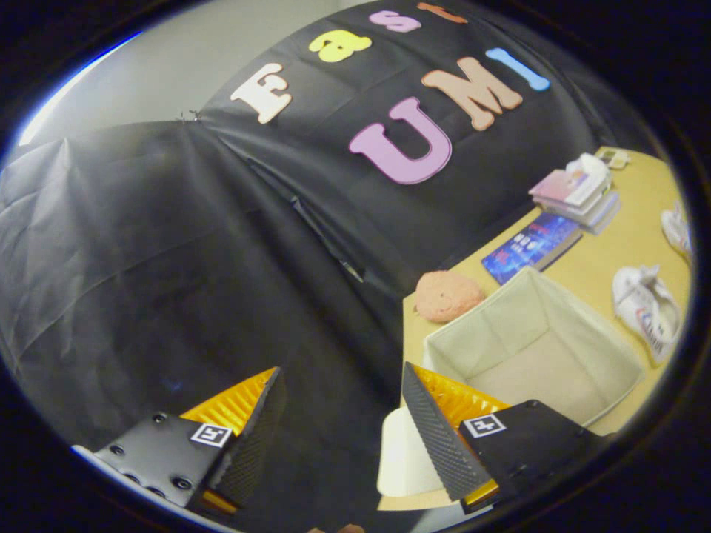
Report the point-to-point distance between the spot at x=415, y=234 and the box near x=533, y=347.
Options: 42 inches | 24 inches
24 inches
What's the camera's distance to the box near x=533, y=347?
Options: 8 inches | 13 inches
13 inches
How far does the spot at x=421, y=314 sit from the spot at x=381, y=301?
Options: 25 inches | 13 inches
13 inches
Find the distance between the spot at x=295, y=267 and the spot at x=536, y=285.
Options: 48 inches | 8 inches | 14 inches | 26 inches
26 inches
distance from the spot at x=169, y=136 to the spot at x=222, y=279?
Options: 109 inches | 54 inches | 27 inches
27 inches
